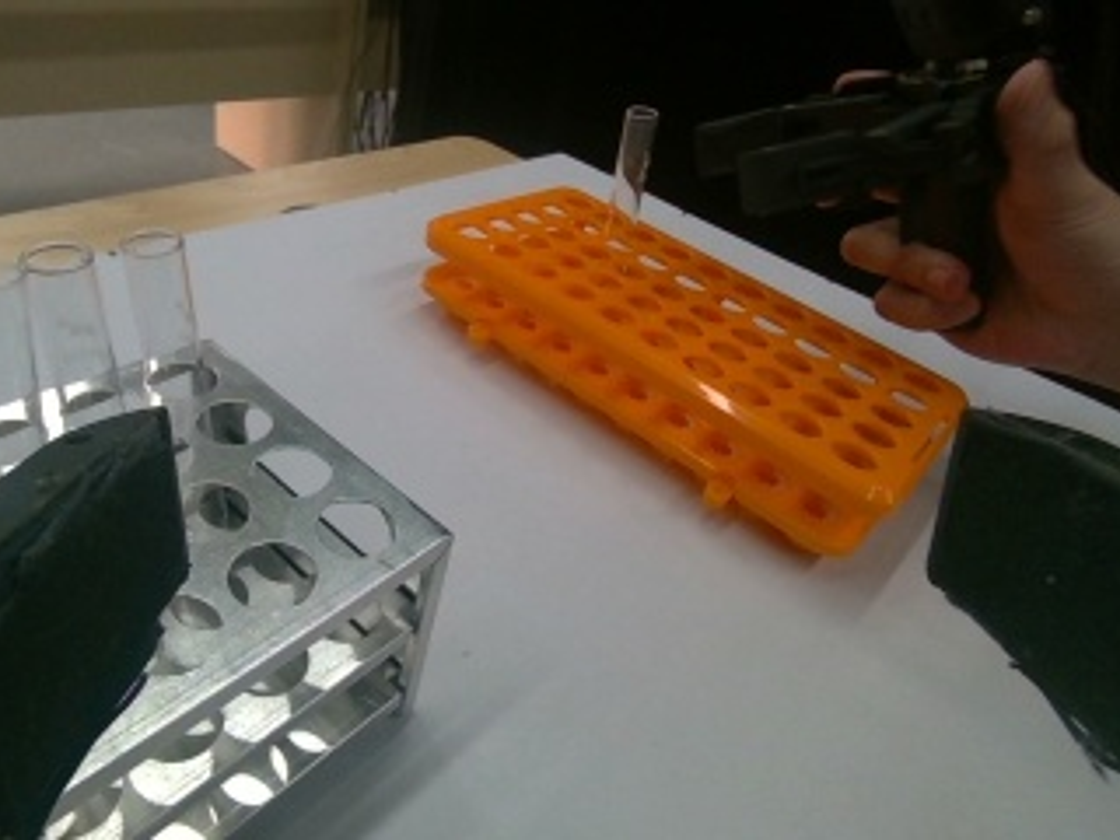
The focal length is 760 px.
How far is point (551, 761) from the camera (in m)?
0.219
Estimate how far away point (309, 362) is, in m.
0.350
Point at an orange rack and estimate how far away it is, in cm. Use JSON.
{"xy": [792, 411], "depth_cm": 30.2}
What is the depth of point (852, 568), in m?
0.309
